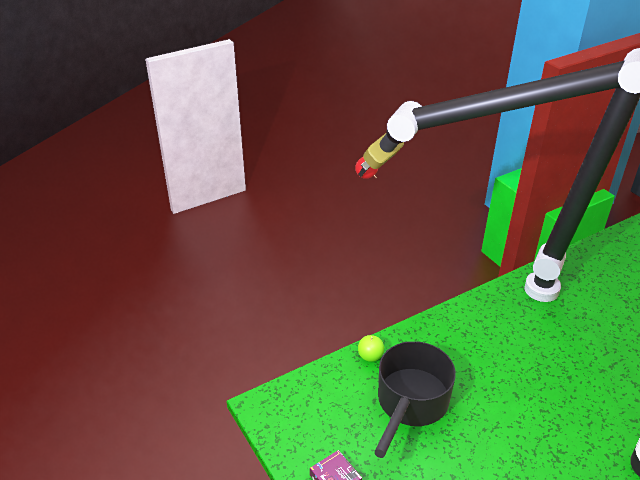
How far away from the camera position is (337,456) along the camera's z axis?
145.1 centimetres

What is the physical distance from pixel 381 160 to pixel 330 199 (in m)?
1.817

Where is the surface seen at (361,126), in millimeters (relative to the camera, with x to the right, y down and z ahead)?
(248, -679, 4151)

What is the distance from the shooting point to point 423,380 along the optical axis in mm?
1638

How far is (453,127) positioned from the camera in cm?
414.1

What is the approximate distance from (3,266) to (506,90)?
2517 mm

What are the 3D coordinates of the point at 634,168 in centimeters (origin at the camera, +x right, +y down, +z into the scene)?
(172.1, -39.1, 379.4)

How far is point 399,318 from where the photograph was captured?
2.909 metres

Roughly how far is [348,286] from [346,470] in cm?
166.0

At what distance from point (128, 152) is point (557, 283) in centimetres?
276.1

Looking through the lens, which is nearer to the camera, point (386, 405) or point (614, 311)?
point (386, 405)

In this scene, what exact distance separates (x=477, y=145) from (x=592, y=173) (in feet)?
8.003

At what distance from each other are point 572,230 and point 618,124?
0.308 m

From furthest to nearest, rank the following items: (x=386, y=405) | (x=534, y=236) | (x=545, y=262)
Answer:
(x=534, y=236) > (x=545, y=262) > (x=386, y=405)

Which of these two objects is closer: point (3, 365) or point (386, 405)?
point (386, 405)

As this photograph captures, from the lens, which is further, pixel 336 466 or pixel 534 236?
pixel 534 236

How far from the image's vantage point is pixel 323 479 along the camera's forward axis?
55.48 inches

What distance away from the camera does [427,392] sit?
1.610 meters

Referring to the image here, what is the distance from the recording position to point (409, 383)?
1631 millimetres

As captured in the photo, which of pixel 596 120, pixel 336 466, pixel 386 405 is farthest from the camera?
pixel 596 120

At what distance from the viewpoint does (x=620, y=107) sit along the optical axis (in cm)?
147.6

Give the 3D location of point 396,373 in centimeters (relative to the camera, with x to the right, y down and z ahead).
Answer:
(18.2, 31.8, 165.4)

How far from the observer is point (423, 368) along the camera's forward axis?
165.5 centimetres
